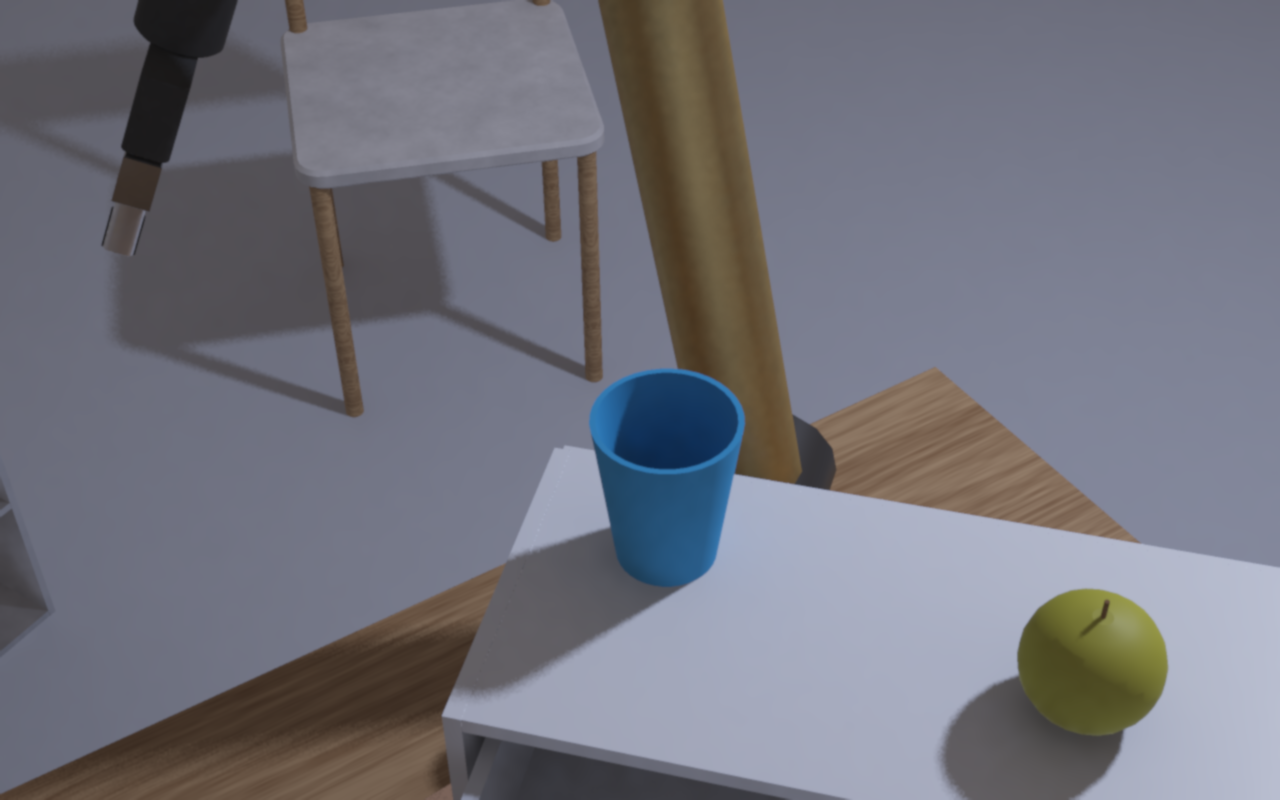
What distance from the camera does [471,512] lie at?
2554mm

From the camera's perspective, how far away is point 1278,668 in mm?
827

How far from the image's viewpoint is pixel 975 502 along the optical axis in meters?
1.56

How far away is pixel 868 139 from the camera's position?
3271 millimetres

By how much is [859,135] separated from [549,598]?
2.53 meters

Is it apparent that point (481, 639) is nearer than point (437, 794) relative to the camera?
Yes

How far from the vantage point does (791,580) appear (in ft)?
2.86

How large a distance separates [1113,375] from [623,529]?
2.07m

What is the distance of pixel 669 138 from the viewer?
1119mm

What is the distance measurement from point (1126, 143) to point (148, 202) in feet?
7.77

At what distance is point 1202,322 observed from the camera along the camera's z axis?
9.398 feet

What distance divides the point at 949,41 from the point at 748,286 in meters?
2.48

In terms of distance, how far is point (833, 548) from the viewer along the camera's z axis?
2.911 ft

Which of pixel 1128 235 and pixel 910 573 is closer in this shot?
pixel 910 573

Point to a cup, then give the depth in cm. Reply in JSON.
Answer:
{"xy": [666, 504], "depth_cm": 81.8}

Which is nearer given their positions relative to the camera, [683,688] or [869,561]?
[683,688]

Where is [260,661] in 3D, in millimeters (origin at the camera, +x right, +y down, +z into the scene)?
(-512, 353, 2349)

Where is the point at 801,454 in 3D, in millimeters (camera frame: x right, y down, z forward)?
(125, 42, 1348)
